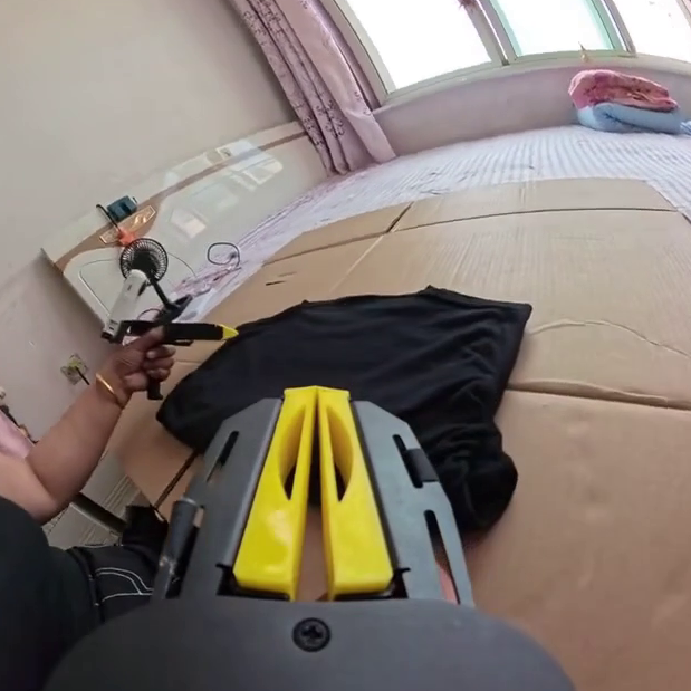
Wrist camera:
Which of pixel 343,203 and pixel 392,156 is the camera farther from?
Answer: The more distant is pixel 392,156.
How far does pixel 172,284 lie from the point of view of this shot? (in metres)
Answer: I'd estimate 1.91 m.
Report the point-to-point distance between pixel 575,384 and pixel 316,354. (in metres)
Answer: That's roughly 0.42 m.
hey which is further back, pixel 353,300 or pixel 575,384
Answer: Pixel 353,300 is further.
